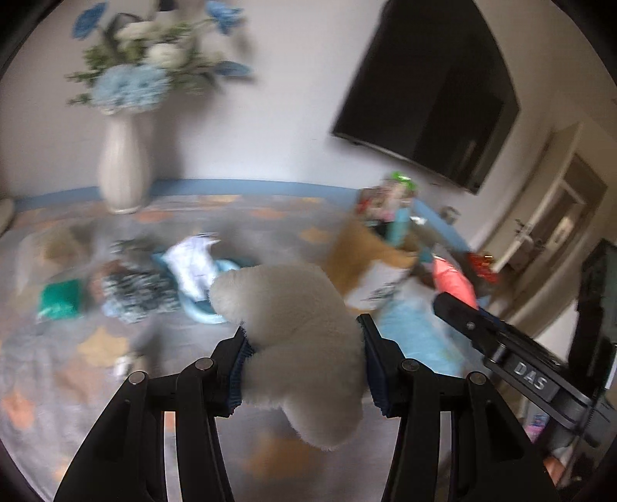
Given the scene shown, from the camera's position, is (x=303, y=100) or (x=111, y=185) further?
(x=303, y=100)

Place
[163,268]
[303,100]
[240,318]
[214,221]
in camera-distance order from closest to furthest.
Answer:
[240,318] → [163,268] → [214,221] → [303,100]

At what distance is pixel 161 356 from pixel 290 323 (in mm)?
156

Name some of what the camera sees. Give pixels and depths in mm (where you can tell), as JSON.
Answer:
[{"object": "dark screen", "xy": [428, 93], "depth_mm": 387}, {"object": "brown bag", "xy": [366, 263], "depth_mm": 224}, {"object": "green packet", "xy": [60, 299]}, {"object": "desk", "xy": [58, 367]}, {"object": "dark patterned cloth", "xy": [139, 294], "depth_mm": 170}, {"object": "white cloth", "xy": [193, 267], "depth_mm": 210}]

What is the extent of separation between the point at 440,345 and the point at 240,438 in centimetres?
22.6

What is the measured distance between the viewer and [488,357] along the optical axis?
0.08m

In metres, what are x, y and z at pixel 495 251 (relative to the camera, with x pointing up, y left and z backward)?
(0.059, -1.729, -1.665)

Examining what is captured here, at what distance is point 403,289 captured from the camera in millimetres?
253

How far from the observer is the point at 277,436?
15.9 cm

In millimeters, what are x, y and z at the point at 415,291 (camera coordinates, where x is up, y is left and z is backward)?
(-37, -125, -249)

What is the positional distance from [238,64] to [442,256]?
38.9cm

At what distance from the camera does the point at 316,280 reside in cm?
12.0

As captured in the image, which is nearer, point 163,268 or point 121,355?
point 121,355

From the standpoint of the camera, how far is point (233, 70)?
0.904 ft

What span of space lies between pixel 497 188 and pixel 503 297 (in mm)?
2228

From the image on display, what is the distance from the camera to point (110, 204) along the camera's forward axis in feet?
0.85

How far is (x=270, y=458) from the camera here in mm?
141

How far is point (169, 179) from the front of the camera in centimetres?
38.4
